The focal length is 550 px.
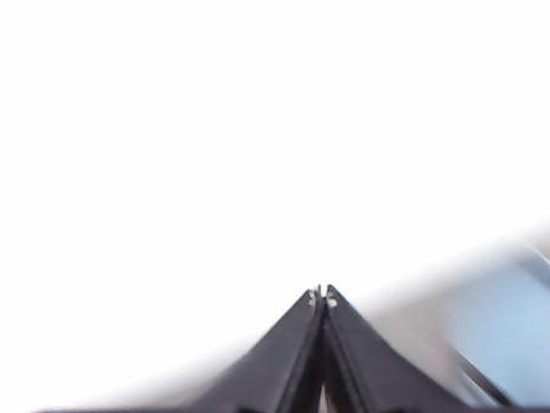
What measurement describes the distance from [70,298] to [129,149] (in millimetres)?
264

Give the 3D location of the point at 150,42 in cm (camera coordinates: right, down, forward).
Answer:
(-13.4, -17.7, 60.4)

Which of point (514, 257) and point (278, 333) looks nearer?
point (278, 333)

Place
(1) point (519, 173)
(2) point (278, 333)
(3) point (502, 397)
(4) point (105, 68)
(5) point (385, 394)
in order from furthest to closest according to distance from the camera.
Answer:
(1) point (519, 173) → (4) point (105, 68) → (3) point (502, 397) → (2) point (278, 333) → (5) point (385, 394)

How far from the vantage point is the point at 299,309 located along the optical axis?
115 mm

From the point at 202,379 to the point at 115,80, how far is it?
458 mm

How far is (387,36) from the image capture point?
2.180ft

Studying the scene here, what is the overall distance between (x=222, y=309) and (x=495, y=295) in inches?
16.86

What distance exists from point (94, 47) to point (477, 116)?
0.503 m

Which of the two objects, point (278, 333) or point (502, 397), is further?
point (502, 397)

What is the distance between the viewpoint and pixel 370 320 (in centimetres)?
85.3

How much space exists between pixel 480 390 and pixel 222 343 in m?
0.424

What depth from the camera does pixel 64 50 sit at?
59.2cm

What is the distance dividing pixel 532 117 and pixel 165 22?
0.529 m

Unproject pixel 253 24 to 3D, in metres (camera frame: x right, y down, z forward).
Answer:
(-0.024, -0.205, 0.617)

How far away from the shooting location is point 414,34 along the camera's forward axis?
671mm

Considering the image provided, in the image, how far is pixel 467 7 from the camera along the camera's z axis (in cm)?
67.0

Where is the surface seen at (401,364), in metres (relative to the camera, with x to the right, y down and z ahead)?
(0.021, 0.027, 0.092)

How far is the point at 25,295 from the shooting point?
781 mm

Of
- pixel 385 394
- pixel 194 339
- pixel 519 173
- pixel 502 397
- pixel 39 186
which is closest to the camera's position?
pixel 385 394

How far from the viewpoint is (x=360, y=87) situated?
2.278 ft

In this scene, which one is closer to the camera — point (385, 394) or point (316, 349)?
point (385, 394)

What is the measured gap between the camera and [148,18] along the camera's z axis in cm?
59.1
